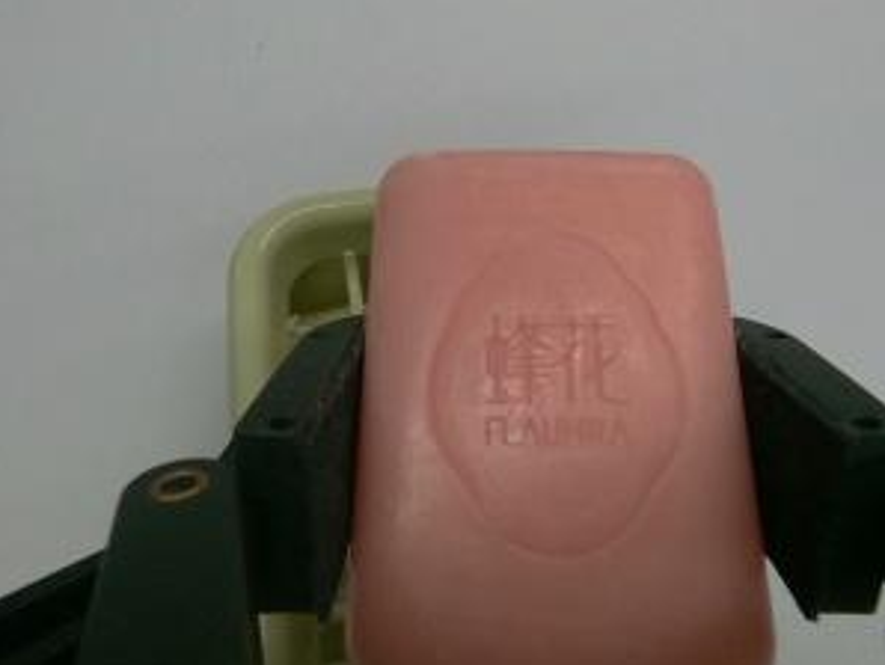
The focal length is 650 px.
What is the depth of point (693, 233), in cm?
8.8
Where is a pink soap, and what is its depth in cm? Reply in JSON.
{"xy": [556, 562], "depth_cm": 7.3}
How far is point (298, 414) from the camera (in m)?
0.071
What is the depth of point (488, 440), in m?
0.078
